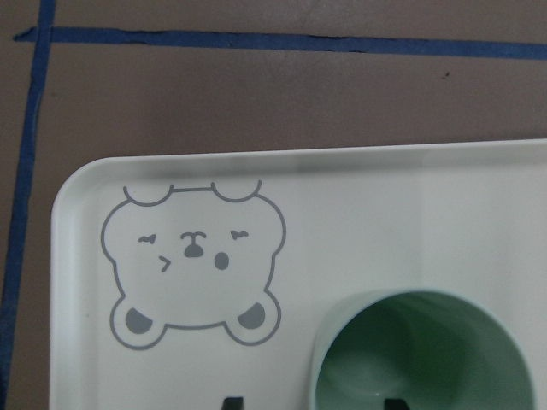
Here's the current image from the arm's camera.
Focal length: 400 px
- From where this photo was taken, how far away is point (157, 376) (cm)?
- It's 21.1 centimeters away.
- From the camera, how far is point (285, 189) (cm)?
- It's about 22.2 centimeters away.
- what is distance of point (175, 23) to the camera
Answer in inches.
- Somewhere near 9.2 inches.
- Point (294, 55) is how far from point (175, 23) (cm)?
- Straight line: 7.3 centimeters.
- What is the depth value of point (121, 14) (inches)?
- 9.3 inches or so.
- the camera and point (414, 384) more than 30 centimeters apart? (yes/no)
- no
